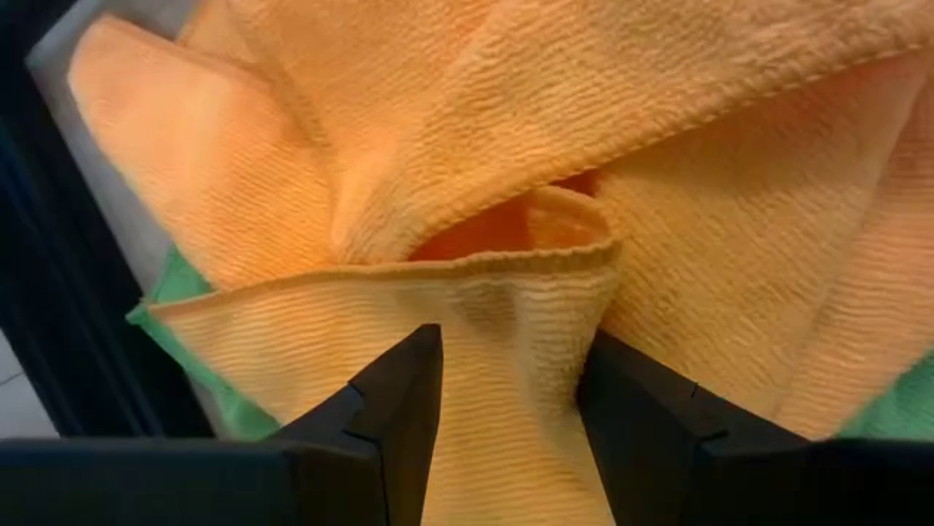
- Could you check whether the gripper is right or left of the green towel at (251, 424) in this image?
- right
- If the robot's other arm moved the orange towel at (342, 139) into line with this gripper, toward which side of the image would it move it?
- right
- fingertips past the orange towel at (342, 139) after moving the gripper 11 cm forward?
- yes
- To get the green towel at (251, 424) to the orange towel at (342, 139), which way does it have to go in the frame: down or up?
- up
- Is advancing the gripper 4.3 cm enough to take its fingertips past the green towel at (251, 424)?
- no
